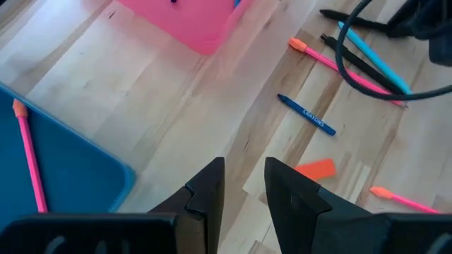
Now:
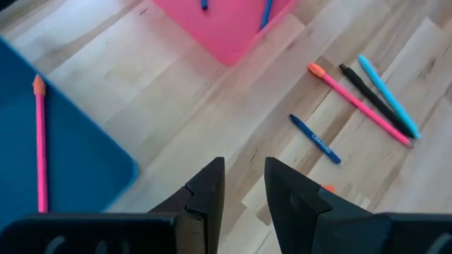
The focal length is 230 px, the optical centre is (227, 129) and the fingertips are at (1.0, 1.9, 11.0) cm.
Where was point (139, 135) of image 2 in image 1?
[130, 140]
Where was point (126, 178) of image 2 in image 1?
[122, 183]
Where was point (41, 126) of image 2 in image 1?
[29, 147]
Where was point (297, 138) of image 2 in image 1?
[288, 116]
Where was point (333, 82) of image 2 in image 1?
[317, 54]
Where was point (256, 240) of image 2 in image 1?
[263, 225]
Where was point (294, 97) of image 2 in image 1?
[279, 75]
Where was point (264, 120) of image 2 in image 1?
[253, 104]
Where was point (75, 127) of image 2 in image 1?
[64, 143]
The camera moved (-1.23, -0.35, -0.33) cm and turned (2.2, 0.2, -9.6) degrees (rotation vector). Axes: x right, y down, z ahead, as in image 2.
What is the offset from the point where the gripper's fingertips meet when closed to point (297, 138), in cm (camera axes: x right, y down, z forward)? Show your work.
Same point in image 1: (288, 116)
Lens distortion: small
Without the rotation = (288, 116) rotated by (-2.2, -0.2, 9.6) degrees = (288, 135)
Parallax in x = 288 − 297 = -9 px, too small to triangulate
Estimated depth ≈ 29.8 cm
Right of the camera = (x − centre x) × depth / focal length = (297 − 227) × 29.8 / 230 = 9.1 cm
Down from the camera = (y − centre y) × depth / focal length = (138 − 129) × 29.8 / 230 = 1.2 cm
Offset = (right, down, depth) − fingertips = (9.1, 1.2, 29.8) − (1.0, 1.9, 11.0) = (8.1, -0.7, 18.8) cm
If I closed now, would that point be between the fingertips? no
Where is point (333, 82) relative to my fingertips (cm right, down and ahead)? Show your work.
Same point in image 1: (317, 54)
Lens distortion: small
Without the rotation = (317, 54) rotated by (-2.2, -0.2, 9.6) degrees = (326, 79)
Parallax in x = 326 − 333 = -7 px, too small to triangulate
Estimated depth ≈ 31.7 cm
Right of the camera ≈ 14.8 cm
Down from the camera ≈ -6.5 cm
Offset = (right, down, depth) − fingertips = (14.8, -6.5, 31.7) − (1.0, 1.9, 11.0) = (13.8, -8.4, 20.7) cm
If I closed now, would that point be between the fingertips? no
